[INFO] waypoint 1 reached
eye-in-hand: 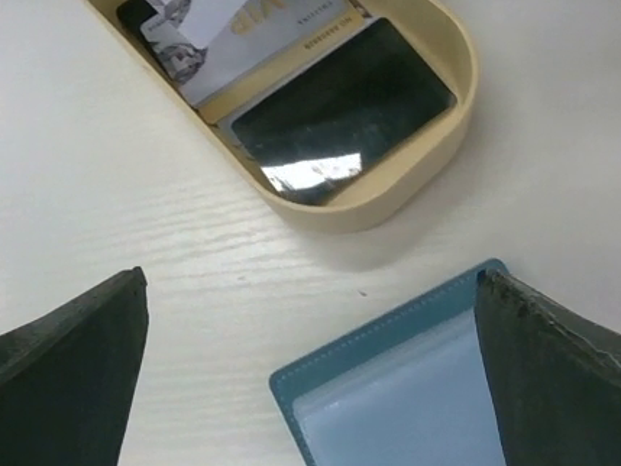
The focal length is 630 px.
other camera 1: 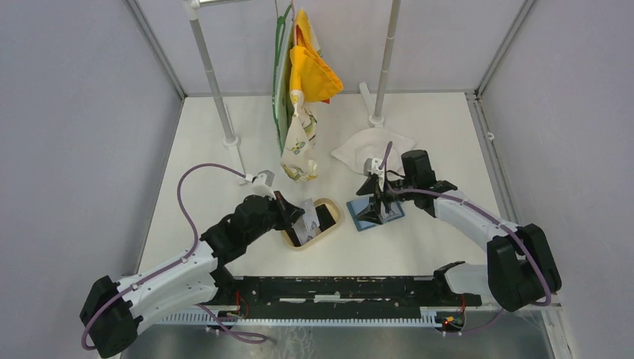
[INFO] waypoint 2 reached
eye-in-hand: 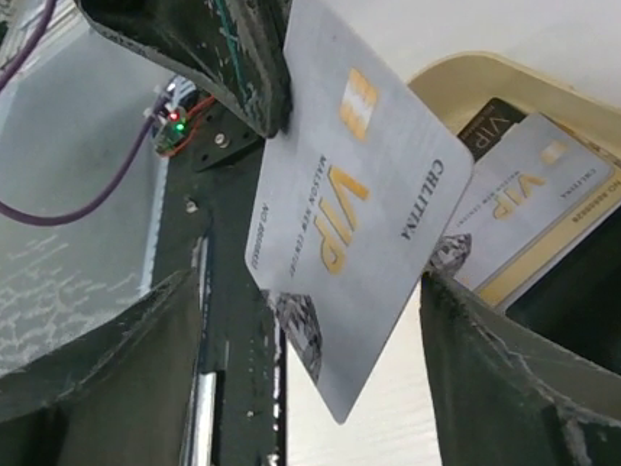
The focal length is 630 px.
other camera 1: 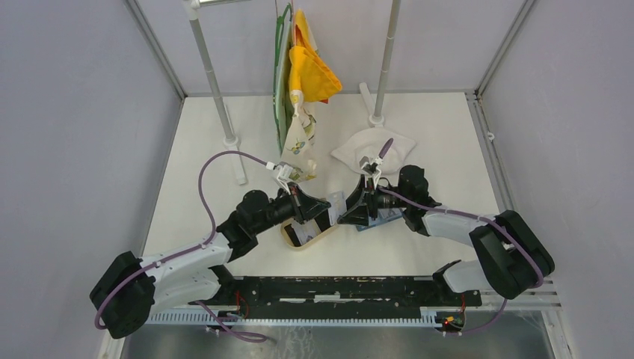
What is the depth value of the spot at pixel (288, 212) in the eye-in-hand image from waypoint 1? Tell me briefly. I'd say 24.5 cm.
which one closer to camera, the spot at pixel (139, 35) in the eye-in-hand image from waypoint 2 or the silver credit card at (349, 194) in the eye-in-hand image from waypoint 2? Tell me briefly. I'd say the silver credit card at (349, 194) in the eye-in-hand image from waypoint 2.
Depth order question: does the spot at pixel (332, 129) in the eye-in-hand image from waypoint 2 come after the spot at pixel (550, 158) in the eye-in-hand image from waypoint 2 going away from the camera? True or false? false
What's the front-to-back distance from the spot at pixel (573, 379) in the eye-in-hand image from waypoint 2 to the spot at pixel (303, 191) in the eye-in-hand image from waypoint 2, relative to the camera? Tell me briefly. Approximately 5.1 cm.
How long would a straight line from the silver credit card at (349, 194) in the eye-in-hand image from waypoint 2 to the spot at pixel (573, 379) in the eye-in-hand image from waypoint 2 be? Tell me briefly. They're about 5.2 cm apart.
